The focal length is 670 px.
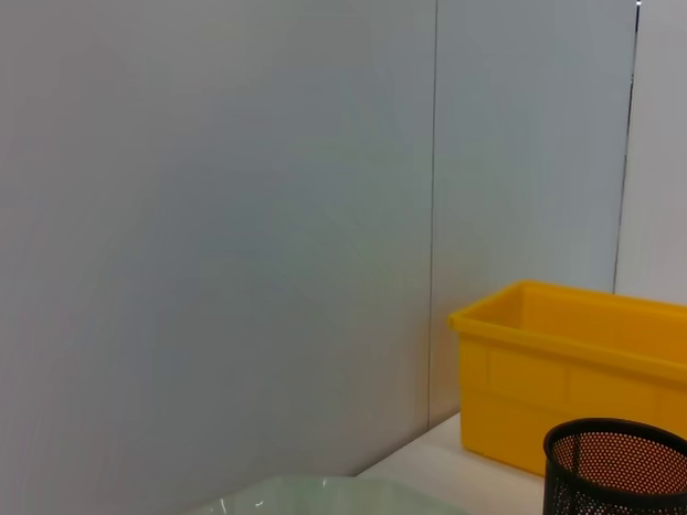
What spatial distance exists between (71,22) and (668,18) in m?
0.72

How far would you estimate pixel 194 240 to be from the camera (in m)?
0.40

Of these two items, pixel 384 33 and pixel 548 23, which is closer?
pixel 384 33

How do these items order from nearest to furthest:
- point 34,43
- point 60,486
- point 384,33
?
1. point 34,43
2. point 60,486
3. point 384,33

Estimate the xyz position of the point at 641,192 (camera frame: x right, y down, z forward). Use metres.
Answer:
(0.373, -0.081, 0.858)

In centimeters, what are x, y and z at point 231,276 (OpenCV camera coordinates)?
(-7.1, 1.2, 42.3)

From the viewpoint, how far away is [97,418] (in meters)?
0.37

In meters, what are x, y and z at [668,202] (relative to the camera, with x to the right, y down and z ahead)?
(0.399, -0.067, 0.841)

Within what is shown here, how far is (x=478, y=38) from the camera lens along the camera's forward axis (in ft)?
1.93

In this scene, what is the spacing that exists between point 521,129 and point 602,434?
347 mm

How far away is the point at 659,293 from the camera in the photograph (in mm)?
867

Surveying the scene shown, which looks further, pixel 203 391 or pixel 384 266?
pixel 384 266

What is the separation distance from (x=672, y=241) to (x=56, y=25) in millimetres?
759

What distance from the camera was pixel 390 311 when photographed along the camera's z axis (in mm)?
550

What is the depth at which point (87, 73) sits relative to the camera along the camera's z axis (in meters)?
0.34

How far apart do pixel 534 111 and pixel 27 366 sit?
525mm

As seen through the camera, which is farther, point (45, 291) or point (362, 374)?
point (362, 374)

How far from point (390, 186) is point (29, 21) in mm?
285

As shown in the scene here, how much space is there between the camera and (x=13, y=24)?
0.31 metres

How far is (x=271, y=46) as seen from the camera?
42.1 cm

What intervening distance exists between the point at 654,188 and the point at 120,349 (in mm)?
709

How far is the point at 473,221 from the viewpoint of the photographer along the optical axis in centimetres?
62.3

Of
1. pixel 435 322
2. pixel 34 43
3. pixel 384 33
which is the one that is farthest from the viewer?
pixel 435 322
